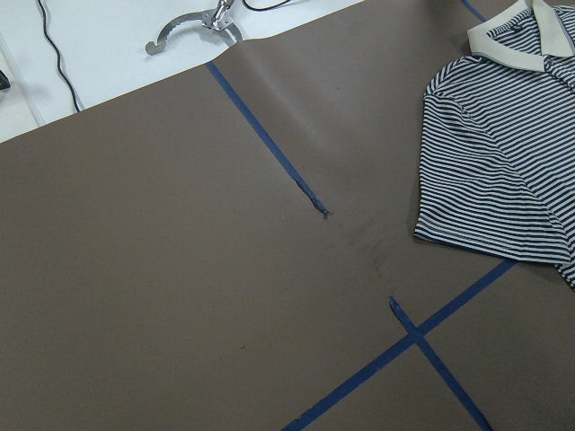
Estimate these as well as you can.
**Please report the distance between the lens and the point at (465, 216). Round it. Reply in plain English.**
Close to 0.46 meters.

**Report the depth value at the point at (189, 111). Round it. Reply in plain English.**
The point at (189, 111) sits about 0.49 meters away.

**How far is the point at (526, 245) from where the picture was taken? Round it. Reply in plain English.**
0.45 meters.

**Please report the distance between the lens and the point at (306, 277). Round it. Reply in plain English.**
Roughly 0.41 meters from the viewpoint.

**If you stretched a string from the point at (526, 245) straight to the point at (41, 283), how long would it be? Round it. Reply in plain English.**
Straight line: 0.49 meters.

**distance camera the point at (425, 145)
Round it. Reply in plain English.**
The point at (425, 145) sits about 0.50 meters away.

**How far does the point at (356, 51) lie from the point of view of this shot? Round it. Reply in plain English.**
Roughly 0.56 meters from the viewpoint.

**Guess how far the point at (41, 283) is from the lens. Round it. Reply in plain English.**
Depth: 0.39 meters.

